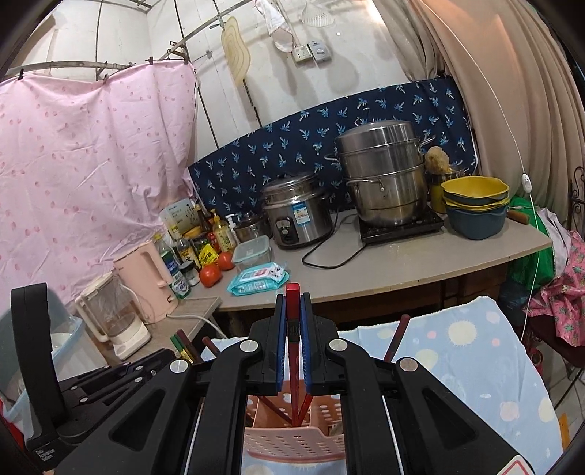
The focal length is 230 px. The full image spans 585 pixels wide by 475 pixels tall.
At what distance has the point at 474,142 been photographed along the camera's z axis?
2.149 ft

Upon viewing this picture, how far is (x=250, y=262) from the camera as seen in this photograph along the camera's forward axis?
778 mm

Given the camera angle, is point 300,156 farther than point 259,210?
No

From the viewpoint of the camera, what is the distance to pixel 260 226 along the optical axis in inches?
41.43

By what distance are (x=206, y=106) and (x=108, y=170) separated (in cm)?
68.8

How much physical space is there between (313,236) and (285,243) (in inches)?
4.34

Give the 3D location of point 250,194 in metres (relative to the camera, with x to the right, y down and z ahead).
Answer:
(-0.227, -0.266, 1.152)

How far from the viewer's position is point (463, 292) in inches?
22.71

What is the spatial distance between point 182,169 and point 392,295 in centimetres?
117.1

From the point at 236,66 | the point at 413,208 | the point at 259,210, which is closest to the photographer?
the point at 413,208

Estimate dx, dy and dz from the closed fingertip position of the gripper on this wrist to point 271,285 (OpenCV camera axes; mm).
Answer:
(-67, 81, 526)

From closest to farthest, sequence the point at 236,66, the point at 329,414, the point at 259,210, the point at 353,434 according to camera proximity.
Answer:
the point at 353,434
the point at 329,414
the point at 236,66
the point at 259,210

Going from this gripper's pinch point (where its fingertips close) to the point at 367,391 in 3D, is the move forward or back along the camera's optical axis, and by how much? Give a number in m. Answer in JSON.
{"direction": "back", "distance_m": 0.074}

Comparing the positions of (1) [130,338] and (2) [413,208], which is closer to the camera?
(1) [130,338]

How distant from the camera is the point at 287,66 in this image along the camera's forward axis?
89.1 cm

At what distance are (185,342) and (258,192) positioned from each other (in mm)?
986

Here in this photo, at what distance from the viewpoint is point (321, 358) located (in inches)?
2.99

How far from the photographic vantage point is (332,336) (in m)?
0.088

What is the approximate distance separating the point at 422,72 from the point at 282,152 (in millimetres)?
811

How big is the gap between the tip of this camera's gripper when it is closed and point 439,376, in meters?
0.321

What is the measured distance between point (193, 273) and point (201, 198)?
0.534m

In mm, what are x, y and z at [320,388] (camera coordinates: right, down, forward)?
(9, 48, 65)

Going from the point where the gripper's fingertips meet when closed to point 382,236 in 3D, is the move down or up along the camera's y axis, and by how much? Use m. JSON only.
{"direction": "up", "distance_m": 0.064}

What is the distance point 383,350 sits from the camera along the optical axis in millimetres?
362

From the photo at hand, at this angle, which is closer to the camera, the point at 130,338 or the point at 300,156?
the point at 130,338

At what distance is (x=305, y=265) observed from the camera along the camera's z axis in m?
0.729

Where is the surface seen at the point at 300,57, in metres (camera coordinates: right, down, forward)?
(0.031, -0.922, 0.828)
